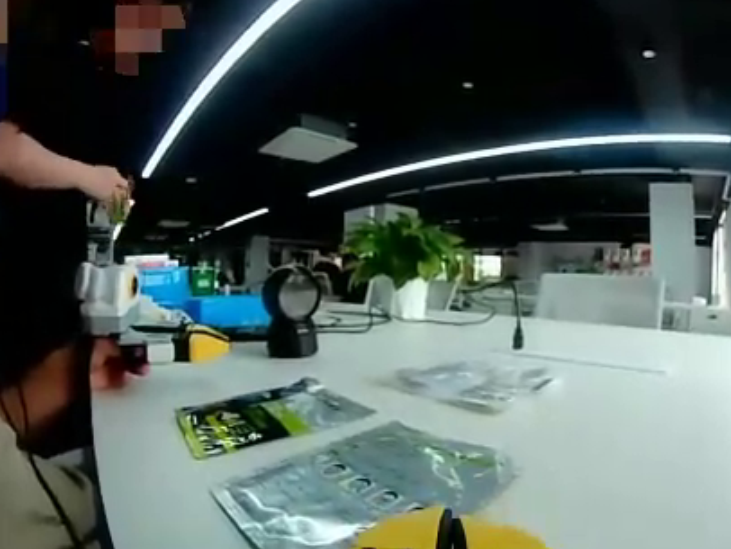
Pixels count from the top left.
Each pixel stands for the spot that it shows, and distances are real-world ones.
What is the distance between the spot at pixel (267, 215) and the spot at pixel (461, 355), measured point to point? Reply in plain English. The distance of the spot at pixel (267, 215) from the spot at pixel (461, 355) is about 5686 mm.
What's the range from the camera to the spot at pixel (461, 355)? Reply in plain English. The distance from the camera to the spot at pixel (461, 355) comes out to 557 mm.
Next: the spot at pixel (398, 225) or the spot at pixel (677, 465), which is closer to the camera? Reply in plain English. Looking at the spot at pixel (398, 225) and the spot at pixel (677, 465), what sits nearer the lens is the spot at pixel (677, 465).
in the picture how much farther away the spot at pixel (238, 252) is than the spot at pixel (263, 467)
Reply in plain English. Measured from the camera, the spot at pixel (238, 252) sits behind the spot at pixel (263, 467) by 5797 mm.
Do you think the spot at pixel (677, 215) or the spot at pixel (267, 215) is closer to the camera? Reply in plain English. For the spot at pixel (677, 215) versus the spot at pixel (267, 215), closer to the camera is the spot at pixel (677, 215).
For the log: distance between the spot at pixel (677, 215) and the spot at pixel (263, 467)? Reply in plain English. The distance of the spot at pixel (677, 215) from the spot at pixel (263, 467) is about 5857 mm.
